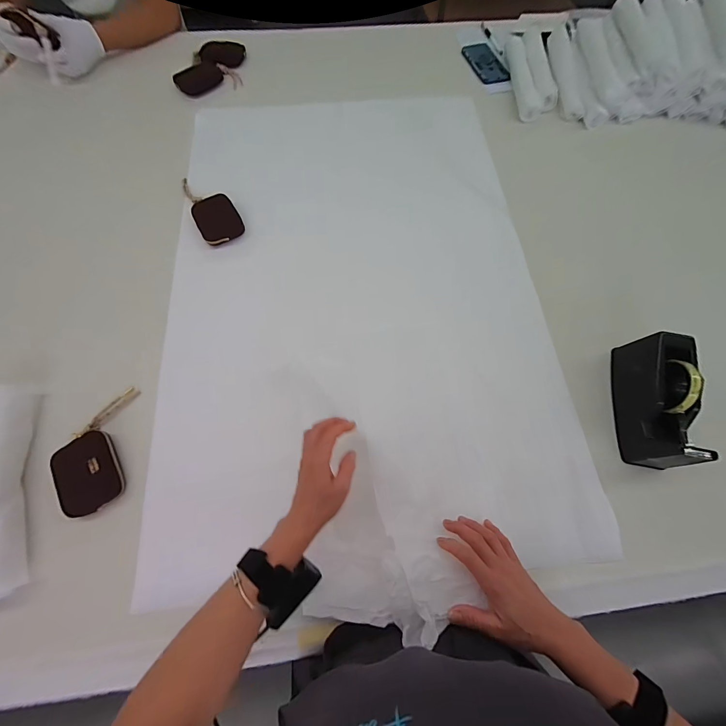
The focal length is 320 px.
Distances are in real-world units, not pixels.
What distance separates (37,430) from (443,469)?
65.6cm

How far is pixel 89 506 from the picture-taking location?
0.462 metres

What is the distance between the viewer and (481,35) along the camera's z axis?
85.9 cm

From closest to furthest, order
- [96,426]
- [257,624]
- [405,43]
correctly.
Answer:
1. [257,624]
2. [96,426]
3. [405,43]

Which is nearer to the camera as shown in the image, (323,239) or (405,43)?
(323,239)

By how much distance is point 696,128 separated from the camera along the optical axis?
2.445 ft

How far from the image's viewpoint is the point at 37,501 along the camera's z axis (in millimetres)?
468

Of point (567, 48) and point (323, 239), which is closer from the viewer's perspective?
point (323, 239)

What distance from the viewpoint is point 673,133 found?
76.4cm

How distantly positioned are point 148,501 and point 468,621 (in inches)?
18.19

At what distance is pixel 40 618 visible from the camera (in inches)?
16.84

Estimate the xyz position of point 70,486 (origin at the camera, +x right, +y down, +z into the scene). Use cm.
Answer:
(-42.8, 18.1, 46.7)

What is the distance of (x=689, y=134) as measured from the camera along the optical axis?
758 millimetres

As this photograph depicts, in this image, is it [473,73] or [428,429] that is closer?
[428,429]

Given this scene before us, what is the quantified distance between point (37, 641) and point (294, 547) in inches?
15.86

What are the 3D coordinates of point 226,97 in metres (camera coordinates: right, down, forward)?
(-0.330, -0.644, 0.771)

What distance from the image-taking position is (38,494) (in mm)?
474

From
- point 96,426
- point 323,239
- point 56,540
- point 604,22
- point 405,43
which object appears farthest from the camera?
point 405,43

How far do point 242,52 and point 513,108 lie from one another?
703mm

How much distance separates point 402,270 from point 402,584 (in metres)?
0.504

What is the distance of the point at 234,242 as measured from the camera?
636mm

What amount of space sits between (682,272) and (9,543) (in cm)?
147.6

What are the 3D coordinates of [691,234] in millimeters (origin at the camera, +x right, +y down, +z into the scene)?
(887, -347, 861)
